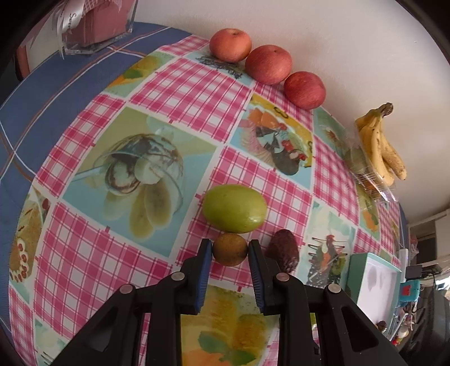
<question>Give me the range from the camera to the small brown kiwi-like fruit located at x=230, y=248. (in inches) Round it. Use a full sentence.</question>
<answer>The small brown kiwi-like fruit located at x=230, y=248 lies at roughly 5 inches from the camera.</answer>
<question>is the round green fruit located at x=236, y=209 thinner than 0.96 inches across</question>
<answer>no</answer>
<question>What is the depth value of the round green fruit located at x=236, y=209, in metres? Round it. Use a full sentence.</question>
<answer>Seen from the camera, the round green fruit located at x=236, y=209 lies at a depth of 0.12 metres.</answer>
